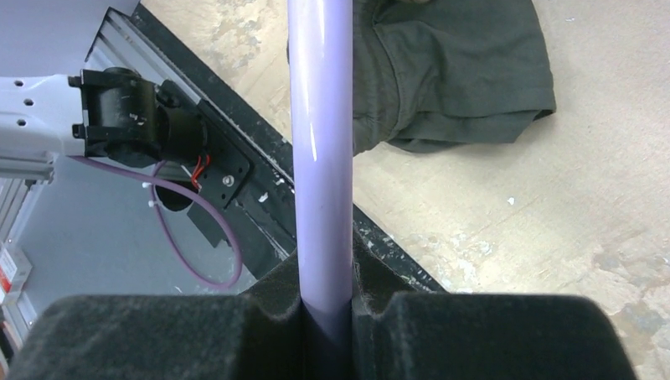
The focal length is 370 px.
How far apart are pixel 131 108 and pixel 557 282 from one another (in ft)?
1.330

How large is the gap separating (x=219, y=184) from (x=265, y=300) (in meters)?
0.394

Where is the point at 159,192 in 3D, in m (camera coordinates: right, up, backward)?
(-0.239, -0.004, -0.494)

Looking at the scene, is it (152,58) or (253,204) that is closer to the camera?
(253,204)

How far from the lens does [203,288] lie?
0.455 metres

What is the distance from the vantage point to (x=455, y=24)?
0.933 ft

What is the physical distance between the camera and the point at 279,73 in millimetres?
424

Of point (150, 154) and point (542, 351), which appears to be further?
point (150, 154)

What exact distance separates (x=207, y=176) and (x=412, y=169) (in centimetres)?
25.8

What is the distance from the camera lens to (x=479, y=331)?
32mm

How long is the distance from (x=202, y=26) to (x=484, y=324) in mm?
543

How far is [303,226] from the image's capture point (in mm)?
74

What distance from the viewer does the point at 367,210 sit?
1.203 ft

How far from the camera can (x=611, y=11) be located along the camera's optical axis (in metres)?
0.279

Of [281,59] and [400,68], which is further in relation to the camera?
[281,59]

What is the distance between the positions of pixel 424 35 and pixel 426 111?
6.0 cm

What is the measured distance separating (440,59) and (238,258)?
0.976 ft

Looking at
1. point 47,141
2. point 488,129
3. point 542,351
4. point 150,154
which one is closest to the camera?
point 542,351

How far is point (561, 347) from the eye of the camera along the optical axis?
0.031 meters

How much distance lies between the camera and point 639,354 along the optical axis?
0.860 feet

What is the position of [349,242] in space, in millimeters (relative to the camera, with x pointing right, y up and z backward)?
(3, -11, -77)

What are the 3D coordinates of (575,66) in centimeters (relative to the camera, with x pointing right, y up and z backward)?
(19.3, 9.8, -28.8)

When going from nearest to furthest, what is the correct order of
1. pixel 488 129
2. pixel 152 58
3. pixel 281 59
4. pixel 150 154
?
pixel 488 129, pixel 150 154, pixel 281 59, pixel 152 58
